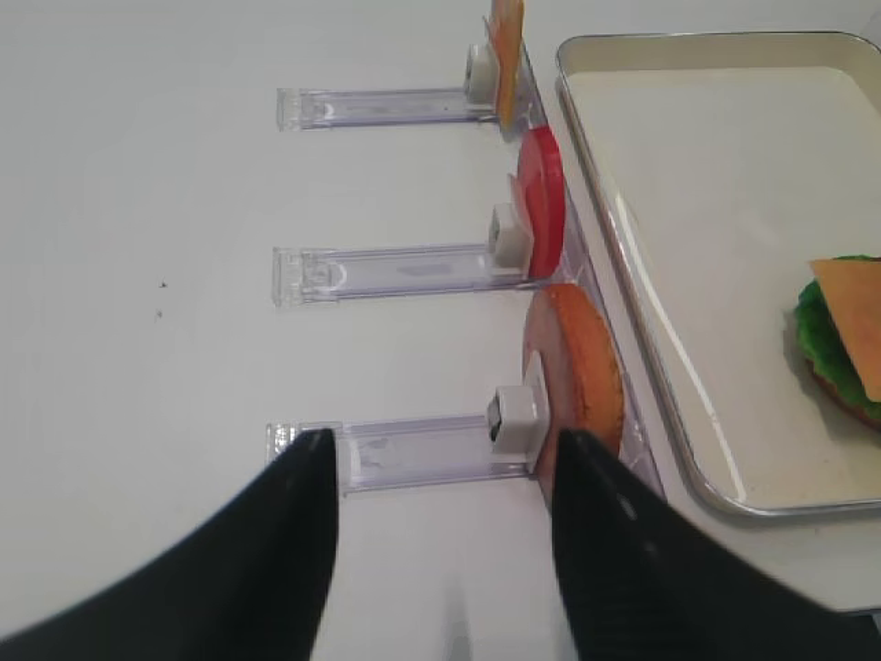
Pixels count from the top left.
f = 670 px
depth from camera for the white tray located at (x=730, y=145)
Use a full sentence.
The depth at the white tray is 475 mm.
Which way is the white tray, left or right of the gripper jaws? Use a full sentence.
To line up with the white tray, the gripper must shift right.
